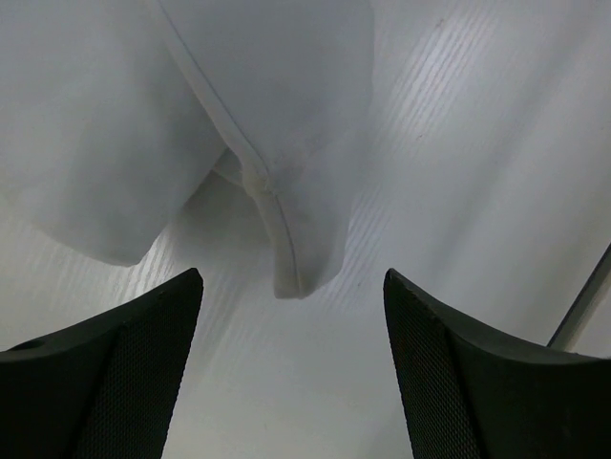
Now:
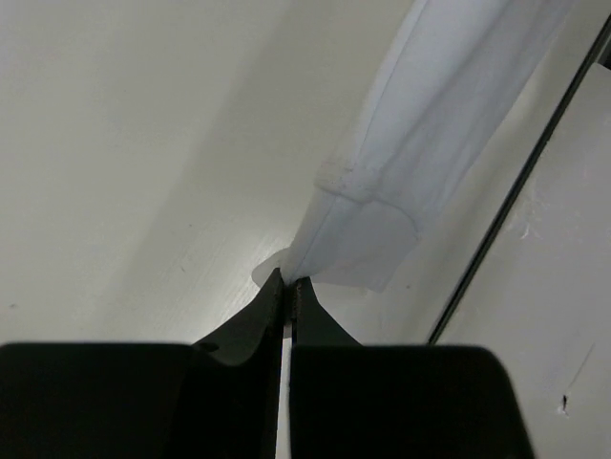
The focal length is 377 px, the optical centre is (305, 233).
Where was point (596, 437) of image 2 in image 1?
out of view
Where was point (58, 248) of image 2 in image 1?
out of view
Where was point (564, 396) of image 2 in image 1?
out of view
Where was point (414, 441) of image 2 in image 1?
on the gripper
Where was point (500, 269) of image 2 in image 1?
[588, 349]
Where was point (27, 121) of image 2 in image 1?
out of view
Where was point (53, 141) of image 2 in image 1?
out of view
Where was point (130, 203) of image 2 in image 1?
out of view
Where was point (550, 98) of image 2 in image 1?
out of view
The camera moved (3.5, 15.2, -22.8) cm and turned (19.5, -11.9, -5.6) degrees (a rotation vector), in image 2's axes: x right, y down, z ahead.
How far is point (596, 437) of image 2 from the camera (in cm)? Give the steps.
Match in image 1: out of view, so can't triangulate
Estimated depth ≈ 40.2 cm
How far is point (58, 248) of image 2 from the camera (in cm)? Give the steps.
Match in image 1: out of view, so can't triangulate
Estimated depth ≈ 42.1 cm
